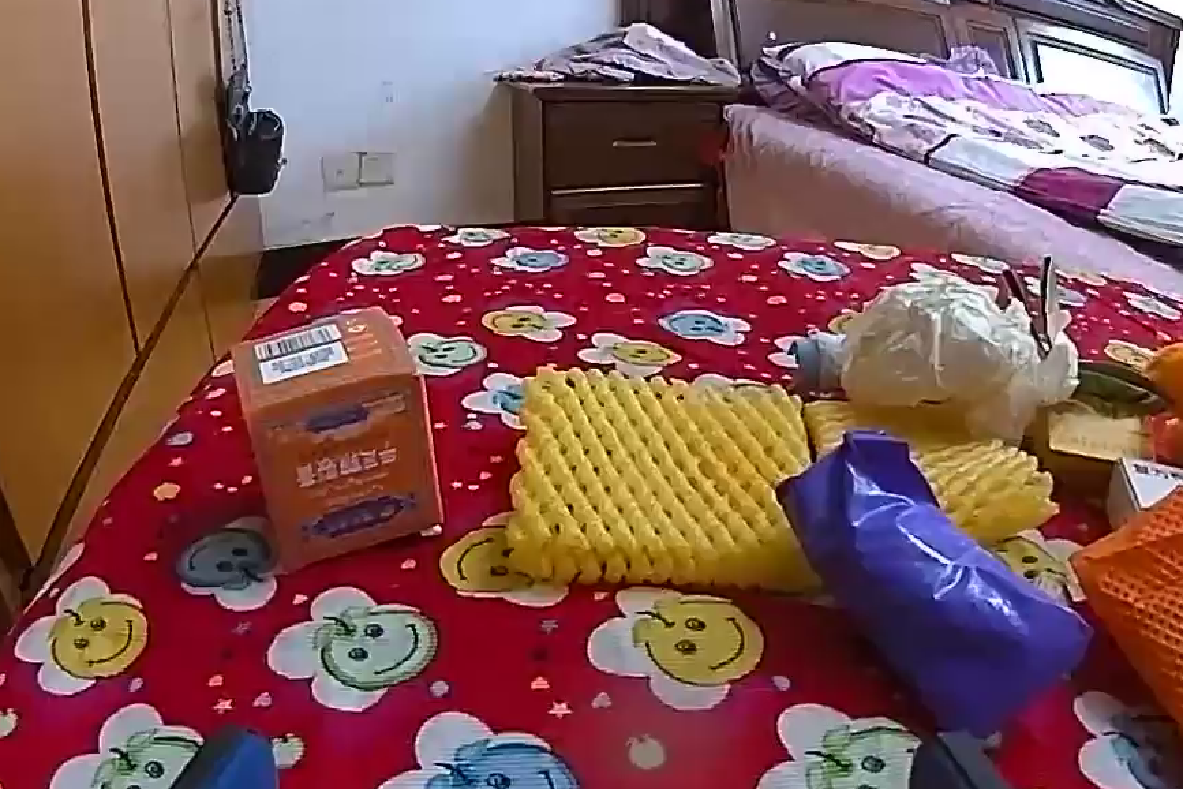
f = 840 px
To place the orange carton at (343, 440) at the purple bag at (936, 583), the robot would have to move it horizontally to the right in the image.
With the crumpled whitish wad at (957, 358) as the reference, the orange carton at (343, 440) lies to the left in the picture.
The crumpled whitish wad at (957, 358) is the target; the vertical direction the purple bag at (936, 583) needs to travel in the image is up.
